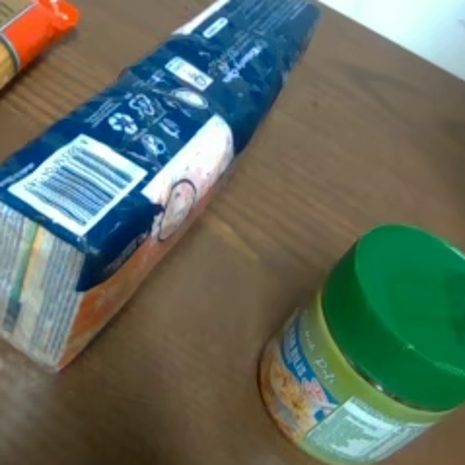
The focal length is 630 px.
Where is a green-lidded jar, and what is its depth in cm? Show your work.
Location: (382, 355)
Endpoints: (322, 290), (444, 413)
Apparent size = √((444 - 322)² + (413 - 290)²) = 173 px
Real size ≈ 5.9 cm
Depth = focal length · real size / apparent size = 630 · 5.9 / 173 = 21.5 cm
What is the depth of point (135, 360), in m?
0.266
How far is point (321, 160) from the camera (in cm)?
41.4
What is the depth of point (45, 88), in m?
0.373
